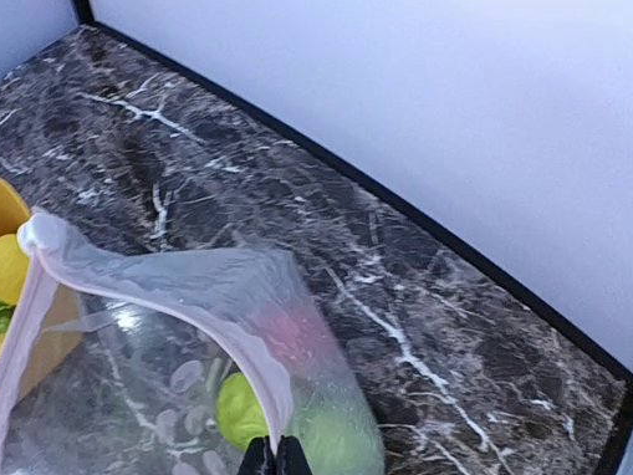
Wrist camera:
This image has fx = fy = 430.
depth of the spot at (580, 32)
Approximately 10.8 in.
How far away from the viewer does the spot at (457, 362) sit?
Its depth is about 17.0 in.
I want to know how far the spot at (572, 117) is from the camera.
The depth is 13.0 in.
The spot at (612, 468) further away than the spot at (527, 3)? Write 1 for yes and 0 for no.
1
